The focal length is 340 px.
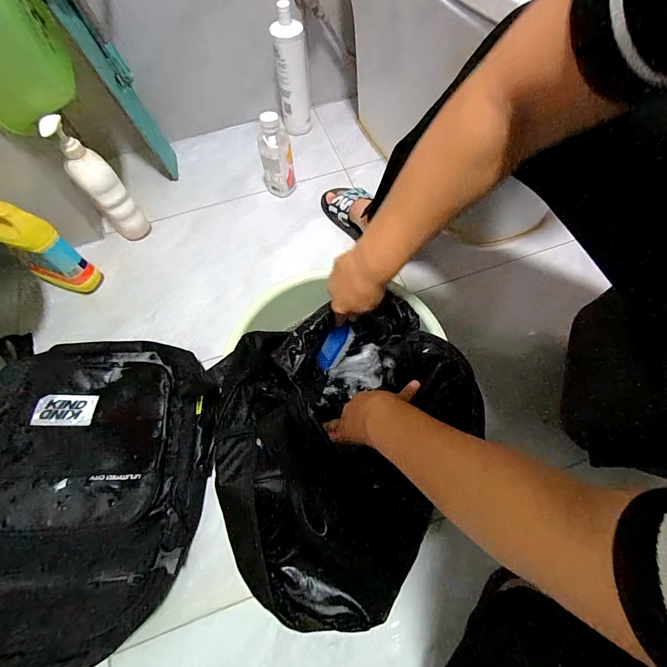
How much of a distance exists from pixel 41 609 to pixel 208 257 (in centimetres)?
67.2

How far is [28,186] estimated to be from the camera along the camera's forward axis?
700 millimetres

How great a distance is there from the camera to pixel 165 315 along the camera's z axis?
0.761 m

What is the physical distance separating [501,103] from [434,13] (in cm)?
59.4

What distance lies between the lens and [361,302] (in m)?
0.440

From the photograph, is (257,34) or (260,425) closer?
(260,425)

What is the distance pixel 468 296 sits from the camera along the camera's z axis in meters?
0.752

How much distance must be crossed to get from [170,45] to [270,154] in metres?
0.388

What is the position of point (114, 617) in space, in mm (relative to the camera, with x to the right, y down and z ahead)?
(-303, 392, 472)

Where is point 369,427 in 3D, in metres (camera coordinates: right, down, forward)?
(0.040, 0.104, 0.377)

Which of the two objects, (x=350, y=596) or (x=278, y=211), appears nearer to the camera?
(x=350, y=596)

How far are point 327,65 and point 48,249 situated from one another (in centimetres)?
83.1

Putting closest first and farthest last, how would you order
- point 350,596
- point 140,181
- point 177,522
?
1. point 350,596
2. point 177,522
3. point 140,181

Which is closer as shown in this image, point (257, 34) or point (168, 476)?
point (168, 476)

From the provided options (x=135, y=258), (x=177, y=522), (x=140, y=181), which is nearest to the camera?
(x=177, y=522)

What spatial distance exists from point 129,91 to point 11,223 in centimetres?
40.4

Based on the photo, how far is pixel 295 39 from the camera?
0.792 meters

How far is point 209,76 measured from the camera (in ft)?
3.058

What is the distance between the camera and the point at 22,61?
2.038 feet

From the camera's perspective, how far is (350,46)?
3.012 feet

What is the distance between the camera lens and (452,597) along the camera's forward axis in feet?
1.762

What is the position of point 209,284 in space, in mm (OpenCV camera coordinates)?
(-287, -114, 793)

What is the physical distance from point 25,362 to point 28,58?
55.5 centimetres
